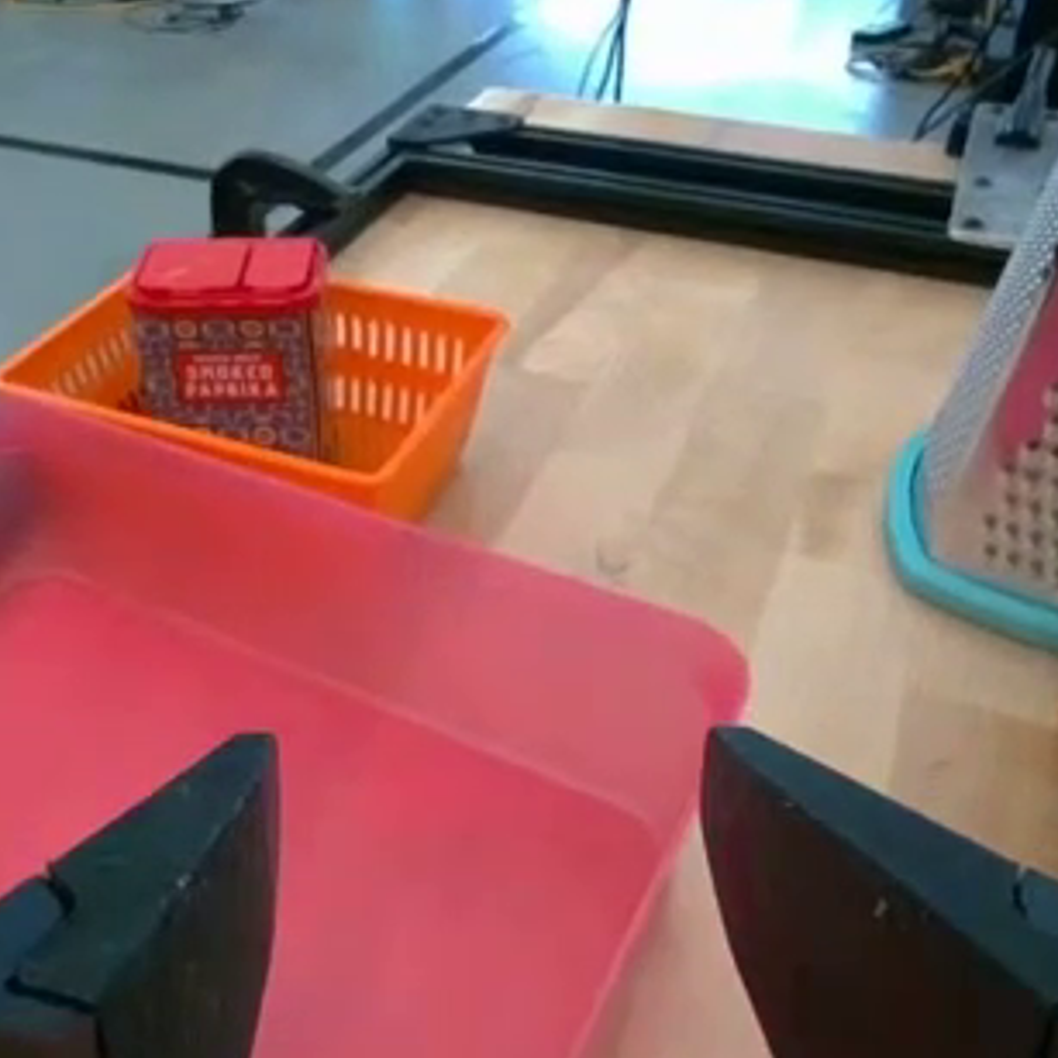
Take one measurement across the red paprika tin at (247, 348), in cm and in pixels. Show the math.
Physical size ~ 6.2 cm
Edge pixels: (139, 348), (322, 348)
Size in pixels = 322 - 139 = 183 px
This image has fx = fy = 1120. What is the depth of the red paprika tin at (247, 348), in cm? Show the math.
Depth = focal length * physical size / size in pixels = 1120 * 6.2 / 183 = 37.9 cm
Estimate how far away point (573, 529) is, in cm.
39.7
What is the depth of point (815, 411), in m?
0.448
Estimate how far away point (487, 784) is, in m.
0.314
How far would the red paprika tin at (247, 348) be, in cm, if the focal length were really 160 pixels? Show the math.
Depth = focal length * physical size / size in pixels = 160 * 6.2 / 183 = 5.4 cm
